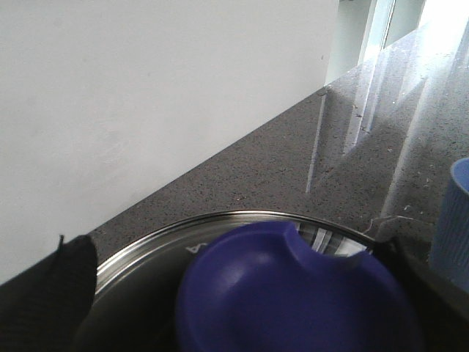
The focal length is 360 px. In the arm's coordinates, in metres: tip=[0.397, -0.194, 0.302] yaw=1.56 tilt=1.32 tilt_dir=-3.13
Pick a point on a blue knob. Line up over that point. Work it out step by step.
Blue knob: at (293, 294)
Where the gripper would land: (233, 264)
Offset right in the image ≈ 0.016 m
Offset up in the image ≈ -0.014 m
Image right, in the arm's axes = (cos(yaw), sin(yaw)) = (cos(1.56), sin(1.56)) = (0.011, 1.000)
Image up, in the arm's axes = (-sin(yaw), cos(yaw)) = (-1.000, 0.011)
Move = offset right * image right + offset up * image up = 0.016 * (0.011, 1.000) + (-0.014) * (-1.000, 0.011) = (0.014, 0.016) m
Target = tip + move = (0.397, -0.194) + (0.014, 0.016) = (0.411, -0.178) m
Distance to move = sqrt(0.014^2 + 0.016^2) = 0.021 m
Lined up before the move (within 0.02 m)? 0.021 >= 0.02, so no
